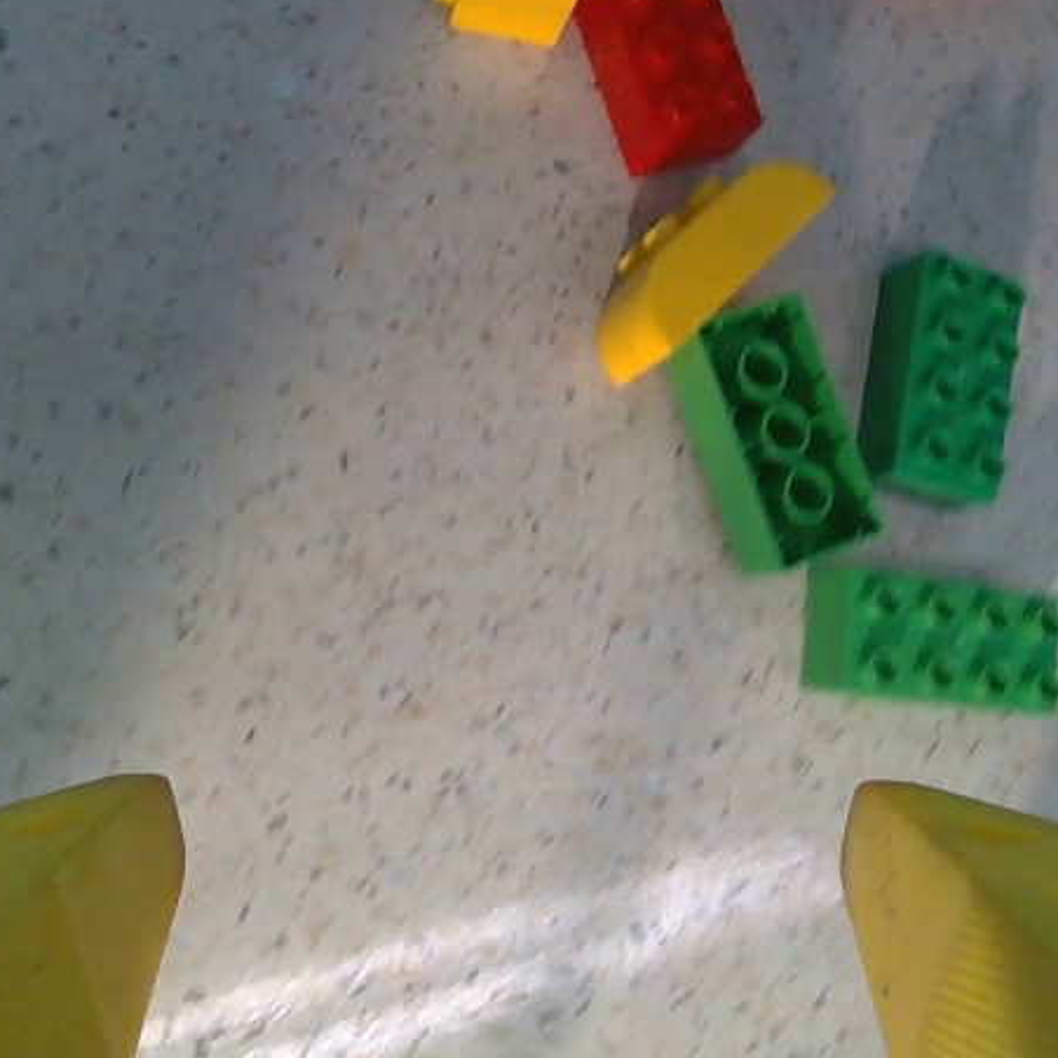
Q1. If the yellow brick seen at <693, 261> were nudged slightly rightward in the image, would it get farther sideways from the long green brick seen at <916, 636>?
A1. no

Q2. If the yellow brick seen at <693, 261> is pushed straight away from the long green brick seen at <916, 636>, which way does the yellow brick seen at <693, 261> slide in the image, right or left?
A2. left

